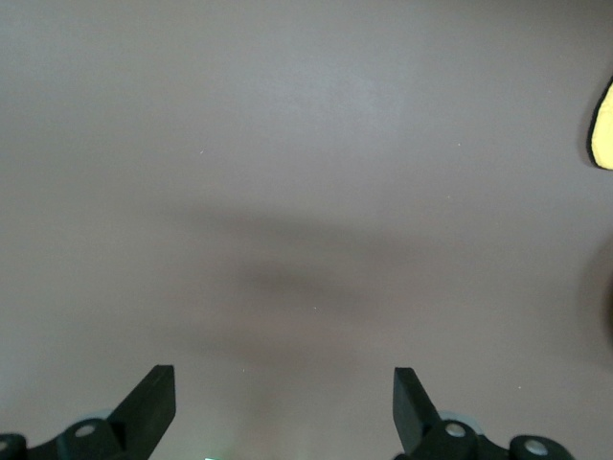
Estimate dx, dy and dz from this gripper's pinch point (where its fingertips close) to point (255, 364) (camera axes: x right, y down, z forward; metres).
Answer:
(-0.080, 0.155, 0.452)

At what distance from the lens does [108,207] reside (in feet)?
1.85

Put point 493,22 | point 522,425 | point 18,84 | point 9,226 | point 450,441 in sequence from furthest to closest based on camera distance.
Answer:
point 522,425 > point 9,226 > point 18,84 > point 493,22 > point 450,441

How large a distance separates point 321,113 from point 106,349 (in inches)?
20.46

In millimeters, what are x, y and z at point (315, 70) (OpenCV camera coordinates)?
(8, -226, 510)

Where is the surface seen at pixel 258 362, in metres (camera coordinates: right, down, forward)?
(-0.085, 0.213, 0.615)

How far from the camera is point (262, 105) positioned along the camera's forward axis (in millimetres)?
523

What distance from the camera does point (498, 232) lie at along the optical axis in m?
0.55

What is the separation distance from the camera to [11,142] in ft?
1.79

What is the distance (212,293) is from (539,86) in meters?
0.56

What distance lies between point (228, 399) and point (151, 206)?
347mm

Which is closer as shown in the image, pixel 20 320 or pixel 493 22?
pixel 493 22

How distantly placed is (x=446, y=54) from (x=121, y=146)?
47.9cm

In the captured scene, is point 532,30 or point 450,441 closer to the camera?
point 450,441

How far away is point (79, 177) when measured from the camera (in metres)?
0.56

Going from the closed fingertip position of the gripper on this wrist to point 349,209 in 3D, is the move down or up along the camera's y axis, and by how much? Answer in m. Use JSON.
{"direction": "up", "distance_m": 0.099}

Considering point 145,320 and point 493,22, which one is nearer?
point 493,22

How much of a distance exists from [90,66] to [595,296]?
0.82 m

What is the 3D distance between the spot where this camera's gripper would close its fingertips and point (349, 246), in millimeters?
407

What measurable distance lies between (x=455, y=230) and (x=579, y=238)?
0.614ft

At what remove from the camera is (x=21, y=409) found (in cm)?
65.3

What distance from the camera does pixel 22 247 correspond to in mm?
584

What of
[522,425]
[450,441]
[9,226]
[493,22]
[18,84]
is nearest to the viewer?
[450,441]

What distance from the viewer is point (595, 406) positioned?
0.61m

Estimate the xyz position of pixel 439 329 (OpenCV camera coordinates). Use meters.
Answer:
(0.207, 0.152, 0.591)

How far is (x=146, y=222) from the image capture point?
22.34 inches

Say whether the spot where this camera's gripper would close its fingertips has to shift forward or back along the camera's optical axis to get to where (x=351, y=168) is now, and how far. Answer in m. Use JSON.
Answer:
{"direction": "forward", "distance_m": 0.373}
